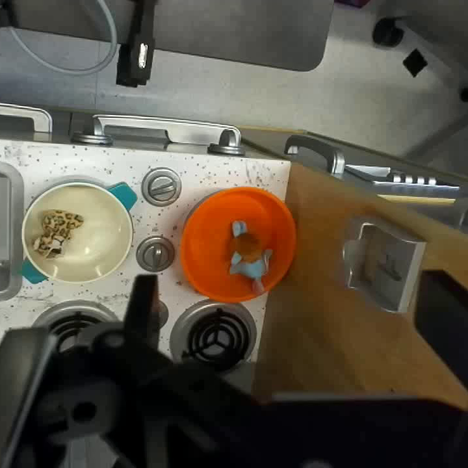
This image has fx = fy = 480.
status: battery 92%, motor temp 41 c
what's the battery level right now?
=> the battery is at 92%.
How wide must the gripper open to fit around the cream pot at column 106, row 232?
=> 12.7cm
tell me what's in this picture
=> a robot's view looking down on a toy kitchen with a stove, where two containers each hold a small toy.
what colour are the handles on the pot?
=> teal
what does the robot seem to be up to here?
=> probably moving toys between containers
